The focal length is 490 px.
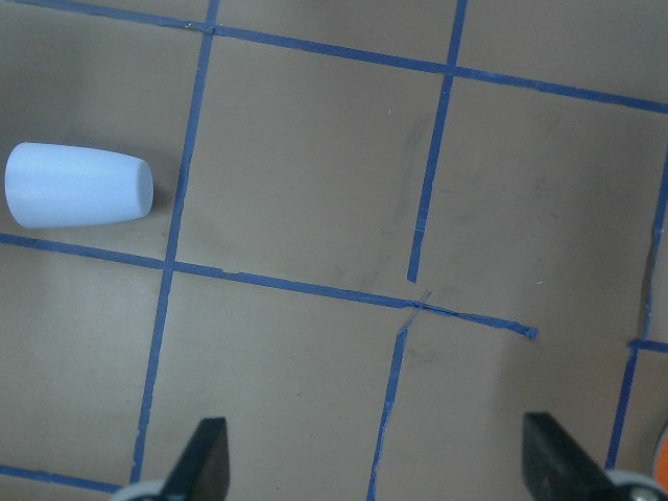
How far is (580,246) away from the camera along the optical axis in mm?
493

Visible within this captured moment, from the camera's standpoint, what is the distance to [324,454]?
1.652 feet

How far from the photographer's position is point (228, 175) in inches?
19.33

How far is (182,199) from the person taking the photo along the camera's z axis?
0.492 meters

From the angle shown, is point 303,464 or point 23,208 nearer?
point 23,208

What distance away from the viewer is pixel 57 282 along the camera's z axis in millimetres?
497

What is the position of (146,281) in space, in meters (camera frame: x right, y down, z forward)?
(-0.194, 0.031, 0.496)

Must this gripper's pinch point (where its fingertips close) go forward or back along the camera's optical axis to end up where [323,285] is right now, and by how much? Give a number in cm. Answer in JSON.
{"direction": "forward", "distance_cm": 33.6}

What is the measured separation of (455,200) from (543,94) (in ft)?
0.451

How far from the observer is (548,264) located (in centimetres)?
49.4

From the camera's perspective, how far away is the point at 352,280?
49.5 cm

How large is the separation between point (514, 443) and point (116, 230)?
1.520ft

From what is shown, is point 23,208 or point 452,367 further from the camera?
point 452,367

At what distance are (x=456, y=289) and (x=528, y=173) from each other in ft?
0.451

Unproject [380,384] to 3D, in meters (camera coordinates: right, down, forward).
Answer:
(0.046, 0.138, 0.500)

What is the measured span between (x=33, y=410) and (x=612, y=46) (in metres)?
0.699

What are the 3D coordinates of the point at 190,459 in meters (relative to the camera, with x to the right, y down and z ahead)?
(-0.036, 0.052, 0.120)

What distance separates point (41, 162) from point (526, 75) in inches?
18.16

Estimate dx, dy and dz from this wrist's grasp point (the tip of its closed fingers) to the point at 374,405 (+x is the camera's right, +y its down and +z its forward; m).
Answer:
(0.027, 0.102, 0.341)

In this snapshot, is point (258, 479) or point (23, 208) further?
point (258, 479)

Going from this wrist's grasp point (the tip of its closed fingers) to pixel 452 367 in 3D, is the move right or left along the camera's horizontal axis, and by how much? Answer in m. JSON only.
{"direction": "right", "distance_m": 0.108}

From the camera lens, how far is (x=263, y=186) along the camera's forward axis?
491 mm

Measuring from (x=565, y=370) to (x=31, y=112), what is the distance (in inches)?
23.71

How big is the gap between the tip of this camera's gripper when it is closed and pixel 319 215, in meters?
0.346

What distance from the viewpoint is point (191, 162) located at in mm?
491
